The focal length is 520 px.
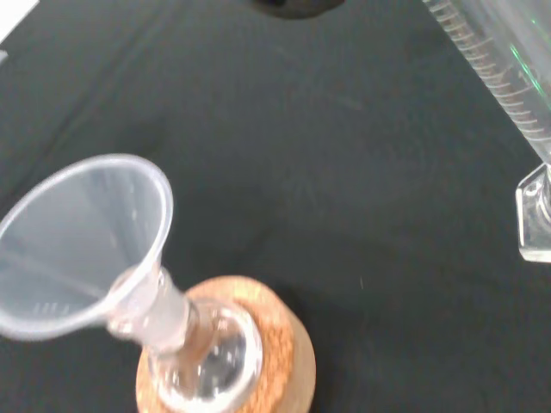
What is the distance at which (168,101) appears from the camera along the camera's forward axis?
0.422 meters

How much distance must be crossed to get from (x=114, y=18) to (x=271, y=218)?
346 mm

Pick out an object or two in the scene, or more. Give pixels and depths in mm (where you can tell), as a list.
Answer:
- flask [207,361]: 220 mm
- funnel [83,245]
- cork ring [275,352]
- cylinder [508,86]

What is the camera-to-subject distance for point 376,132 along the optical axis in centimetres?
31.8

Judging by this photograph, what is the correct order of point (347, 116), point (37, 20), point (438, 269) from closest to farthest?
point (438, 269) < point (347, 116) < point (37, 20)

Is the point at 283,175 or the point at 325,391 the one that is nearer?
the point at 325,391

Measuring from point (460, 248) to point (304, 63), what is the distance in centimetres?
19.1

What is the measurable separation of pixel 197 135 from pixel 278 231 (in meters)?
0.119

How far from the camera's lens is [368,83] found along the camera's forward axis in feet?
1.132

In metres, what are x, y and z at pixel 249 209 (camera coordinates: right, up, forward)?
(-0.018, -0.001, 0.323)

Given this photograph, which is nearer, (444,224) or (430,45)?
(444,224)

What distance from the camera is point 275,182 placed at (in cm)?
32.7

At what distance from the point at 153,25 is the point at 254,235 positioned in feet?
0.948

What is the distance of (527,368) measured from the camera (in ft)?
0.704

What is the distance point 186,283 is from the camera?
1.015 feet

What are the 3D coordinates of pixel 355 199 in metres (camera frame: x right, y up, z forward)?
(0.044, 0.005, 0.296)

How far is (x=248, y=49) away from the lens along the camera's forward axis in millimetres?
420

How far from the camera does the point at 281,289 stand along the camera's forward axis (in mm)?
281
